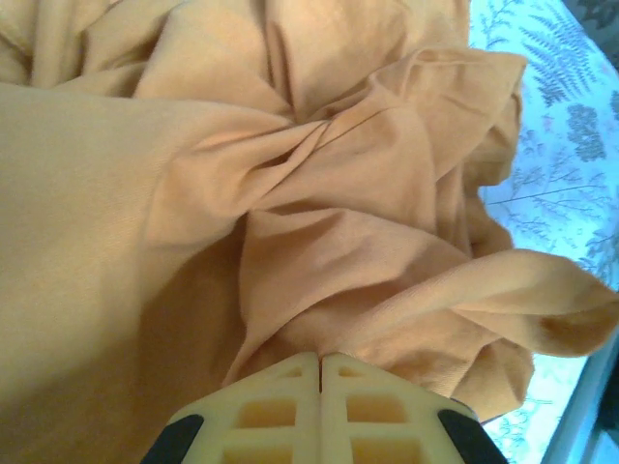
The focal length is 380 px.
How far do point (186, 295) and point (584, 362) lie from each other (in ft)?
0.91

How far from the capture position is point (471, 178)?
0.657ft

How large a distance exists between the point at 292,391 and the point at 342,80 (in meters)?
0.18

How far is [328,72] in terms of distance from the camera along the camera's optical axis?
0.20m

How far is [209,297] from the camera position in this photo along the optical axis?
0.13 metres

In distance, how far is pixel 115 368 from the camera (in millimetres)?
101

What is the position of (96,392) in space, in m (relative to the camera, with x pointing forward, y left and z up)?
(0.098, 0.057, -0.042)

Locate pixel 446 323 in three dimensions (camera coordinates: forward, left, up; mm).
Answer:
(144, -51, -35)

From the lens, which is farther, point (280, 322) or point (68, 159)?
point (280, 322)

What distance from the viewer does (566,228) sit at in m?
0.30

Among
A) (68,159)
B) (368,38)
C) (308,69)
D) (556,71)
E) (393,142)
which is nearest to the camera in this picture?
(68,159)

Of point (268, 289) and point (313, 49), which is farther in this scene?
point (313, 49)

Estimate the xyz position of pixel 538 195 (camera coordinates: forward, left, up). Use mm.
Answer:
(295, -178, 29)

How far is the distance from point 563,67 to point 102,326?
45.1 centimetres

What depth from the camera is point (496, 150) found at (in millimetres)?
192

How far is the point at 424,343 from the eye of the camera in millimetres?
143

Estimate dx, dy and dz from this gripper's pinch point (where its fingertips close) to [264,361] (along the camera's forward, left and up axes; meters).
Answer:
(0.017, 0.016, -0.003)

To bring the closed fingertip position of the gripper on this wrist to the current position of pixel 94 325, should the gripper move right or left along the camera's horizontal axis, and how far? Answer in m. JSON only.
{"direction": "left", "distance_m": 0.054}

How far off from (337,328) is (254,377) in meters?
0.03

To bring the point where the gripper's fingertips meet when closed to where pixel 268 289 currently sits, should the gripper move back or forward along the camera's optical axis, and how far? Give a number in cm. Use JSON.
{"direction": "forward", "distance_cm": 2.5}

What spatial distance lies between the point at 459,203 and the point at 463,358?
6.7 cm

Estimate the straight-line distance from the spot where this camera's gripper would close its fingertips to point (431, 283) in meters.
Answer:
0.04

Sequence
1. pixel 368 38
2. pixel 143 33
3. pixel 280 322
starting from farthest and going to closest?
pixel 368 38
pixel 143 33
pixel 280 322

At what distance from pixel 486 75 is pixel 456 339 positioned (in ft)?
0.35

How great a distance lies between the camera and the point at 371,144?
0.14 m

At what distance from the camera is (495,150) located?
19.2cm
